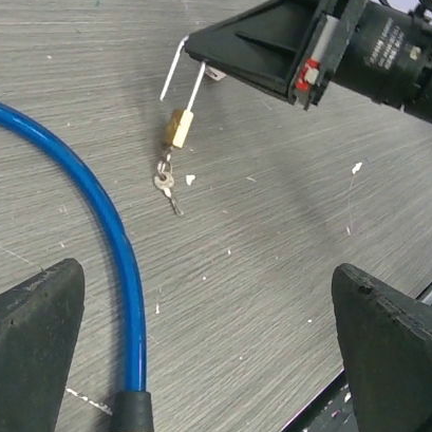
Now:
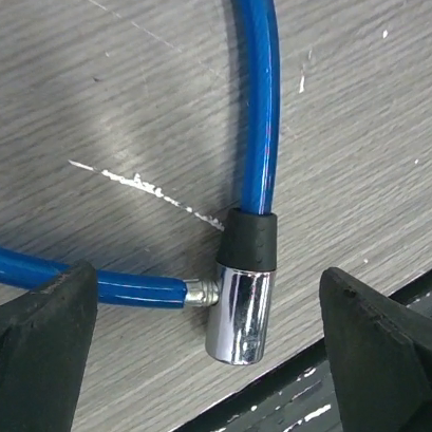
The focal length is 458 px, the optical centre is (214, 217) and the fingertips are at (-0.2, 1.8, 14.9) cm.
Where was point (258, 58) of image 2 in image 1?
[129, 290]
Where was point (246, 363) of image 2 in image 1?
out of view
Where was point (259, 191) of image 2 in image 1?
[136, 376]
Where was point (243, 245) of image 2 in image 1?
[129, 414]
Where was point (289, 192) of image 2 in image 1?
[157, 383]
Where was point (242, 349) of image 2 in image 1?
out of view
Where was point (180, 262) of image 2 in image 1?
out of view
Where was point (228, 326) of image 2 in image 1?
out of view
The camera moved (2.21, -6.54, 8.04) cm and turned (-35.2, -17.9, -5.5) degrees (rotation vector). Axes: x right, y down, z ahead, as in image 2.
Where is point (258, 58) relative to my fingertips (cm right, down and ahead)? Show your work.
In image 1: (129, 290)
Lens distortion: small
With the camera's turn undone = (129, 290) rotated by (35.2, 17.9, 5.5) degrees = (285, -11)
Parallax in y = -11 - 58 = -69 px
Pixels from centre = -11 - 217 = -228 px
Depth = (focal length × move down - pixels from centre × move ahead) / parallax = (458 × (-6.54) - (-228) × 8.04) / (-69) = (-2995.32 - (-1833.12)) / (-69) = -1162.2 / (-69) = 16.8 cm
Right of the camera = (x - centre x) × depth / focal length = (258 - 214) × 16.8 / 458 = 1.6 cm
Down from the camera = (y - centre y) × depth / focal length = (58 - 217) × 16.8 / 458 = -5.8 cm
From the fingertips = (right, down, depth) - fingertips = (1.6, -5.8, 16.8) - (-0.2, 1.8, 14.9) = (1.8, -7.6, 1.9) cm
Would the fingertips close on that exact spot? no
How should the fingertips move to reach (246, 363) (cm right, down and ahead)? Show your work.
In image 1: out of view, so can't triangulate
Estimated depth ≈ 18.2 cm
Right of the camera = (x - centre x) × depth / focal length = (246 - 214) × 18.2 / 458 = 1.3 cm
Down from the camera = (y - centre y) × depth / focal length = (363 - 217) × 18.2 / 458 = 5.8 cm
From the fingertips = (right, down, depth) - fingertips = (1.3, 5.8, 18.2) - (-0.2, 1.8, 14.9) = (1.5, 4.0, 3.3) cm
Would the fingertips close on that exact spot? no
